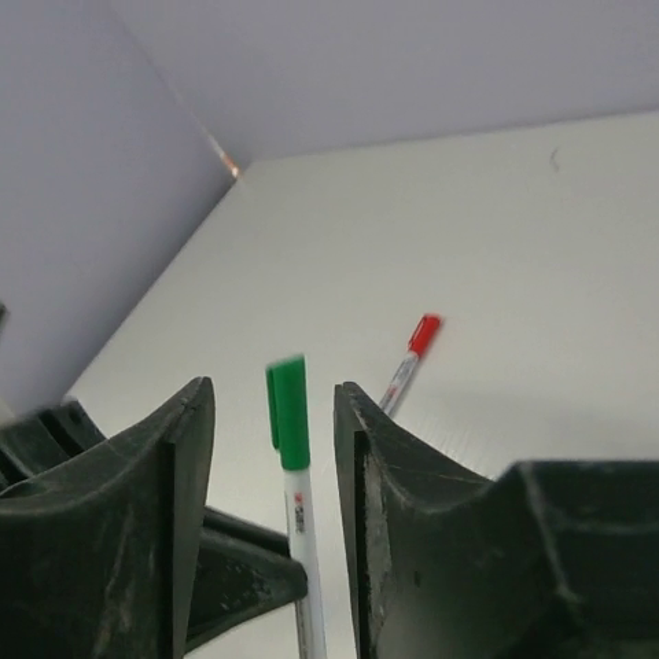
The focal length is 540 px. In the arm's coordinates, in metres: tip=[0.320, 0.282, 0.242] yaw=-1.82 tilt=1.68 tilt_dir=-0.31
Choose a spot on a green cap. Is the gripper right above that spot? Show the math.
Green cap: at (287, 376)
Going straight down, the gripper lands at: (507, 629)
Error right in the picture ≈ -0.013 m
Error up in the picture ≈ 0.026 m
Picture right, in the arm's axes = (cos(yaw), sin(yaw)) = (cos(-1.82), sin(-1.82)) = (-0.247, -0.969)
Picture up, in the arm's axes = (-sin(yaw), cos(yaw)) = (0.969, -0.247)
Move = error right · picture right + error up · picture up = -0.013 · (-0.247, -0.969) + 0.026 · (0.969, -0.247) = (0.028, 0.006) m
Goal = tip + move = (0.320, 0.282) + (0.028, 0.006) = (0.348, 0.288) m
Distance to move = √(0.028² + 0.006²) = 0.029 m
Lined up (within 0.02 m)? 0.029 ≥ 0.02, so no
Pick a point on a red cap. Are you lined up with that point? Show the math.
Red cap: at (430, 323)
Going straight down, the gripper lands at: (507, 629)
Error right in the picture ≈ 0.002 m
Error up in the picture ≈ 0.227 m
Picture right, in the arm's axes = (cos(yaw), sin(yaw)) = (cos(-1.82), sin(-1.82)) = (-0.247, -0.969)
Picture up, in the arm's axes = (-sin(yaw), cos(yaw)) = (0.969, -0.247)
Move = error right · picture right + error up · picture up = 0.002 · (-0.247, -0.969) + 0.227 · (0.969, -0.247) = (0.219, -0.058) m
Goal = tip + move = (0.320, 0.282) + (0.219, -0.058) = (0.539, 0.224) m
Distance to move = √(0.219² + (-0.058)²) = 0.227 m
Lined up (within 0.02 m)? 0.227 ≥ 0.02, so no
